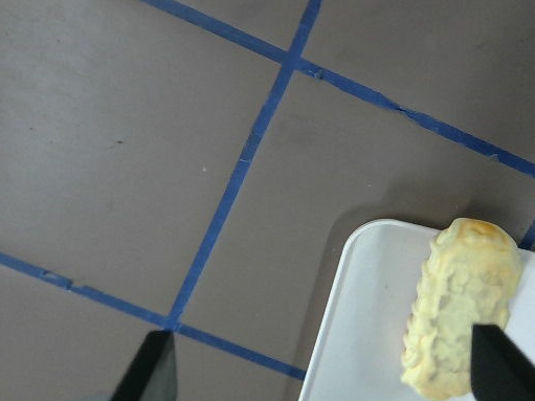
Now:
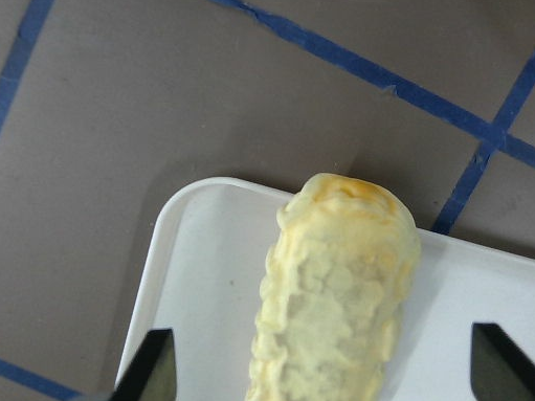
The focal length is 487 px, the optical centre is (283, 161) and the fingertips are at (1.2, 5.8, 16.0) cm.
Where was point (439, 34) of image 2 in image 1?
[526, 120]
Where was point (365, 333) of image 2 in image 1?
[489, 317]
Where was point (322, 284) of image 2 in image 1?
[463, 288]
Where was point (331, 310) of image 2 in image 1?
[467, 304]
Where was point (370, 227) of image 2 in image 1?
[494, 253]
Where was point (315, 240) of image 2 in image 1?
[459, 262]
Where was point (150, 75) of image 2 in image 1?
[336, 154]
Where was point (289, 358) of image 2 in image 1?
[438, 334]
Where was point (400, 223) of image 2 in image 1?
[511, 250]
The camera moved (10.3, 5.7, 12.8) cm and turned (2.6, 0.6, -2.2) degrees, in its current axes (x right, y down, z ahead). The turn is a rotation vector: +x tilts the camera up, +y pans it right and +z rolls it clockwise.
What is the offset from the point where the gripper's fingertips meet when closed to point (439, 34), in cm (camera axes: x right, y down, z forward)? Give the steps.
Same point in image 1: (526, 120)
Lens distortion: small
With the camera's turn undone = (526, 120) rotated by (-2.6, -0.6, 2.2) degrees = (520, 152)
Shift in y = 152 - 34 = 118 px
Pixels from centre = 152 - 161 = -9 px
Depth = (focal length * move down - pixels from centre * move ahead) / shift = (487 * 5.7 - (-9) * 12.8) / 118 = (2775.9 - (-115.2)) / 118 = 2891.1 / 118 = 24.5 cm
Right of the camera = (x - centre x) * depth / focal length = (439 - 283) * 24.5 / 487 = 7.8 cm
Down from the camera = (y - centre y) * depth / focal length = (34 - 161) * 24.5 / 487 = -6.4 cm
Offset = (right, down, depth) - fingertips = (7.8, -6.4, 24.5) - (1.2, 5.8, 16.0) = (6.6, -12.2, 8.5) cm
Between the fingers? no
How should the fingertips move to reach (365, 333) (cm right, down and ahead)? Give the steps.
Same point in image 1: (489, 317)
Lens distortion: small
With the camera's turn undone = (489, 317) rotated by (-2.6, -0.6, 2.2) degrees = (480, 349)
Shift in x = 480 - 365 = 115 px
Pixels from centre = 480 - 283 = 197 px
Depth = (focal length * move right - pixels from centre * move ahead) / shift = (487 * 10.3 - 197 * 12.8) / 115 = (5016.1 - 2521.6) / 115 = 2494.5 / 115 = 21.7 cm
Right of the camera = (x - centre x) * depth / focal length = (365 - 283) * 21.7 / 487 = 3.7 cm
Down from the camera = (y - centre y) * depth / focal length = (333 - 161) * 21.7 / 487 = 7.7 cm
Offset = (right, down, depth) - fingertips = (3.7, 7.7, 21.7) - (1.2, 5.8, 16.0) = (2.5, 1.9, 5.7) cm
Between the fingers? no
